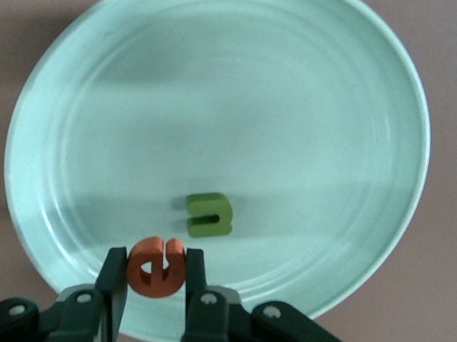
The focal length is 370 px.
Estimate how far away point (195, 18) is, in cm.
16.4
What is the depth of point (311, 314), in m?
0.206
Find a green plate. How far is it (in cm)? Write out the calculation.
Position in the image: (257, 78)
Edges: (13, 112), (428, 154)
Size in pixels = √((428 - 13)² + (154 - 112)²) = 417 px
Physical size ≈ 18.9 cm
Distance from the camera = focal length × physical size / size in pixels = 370 × 18.9 / 417 = 16.8 cm
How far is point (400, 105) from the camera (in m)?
0.174
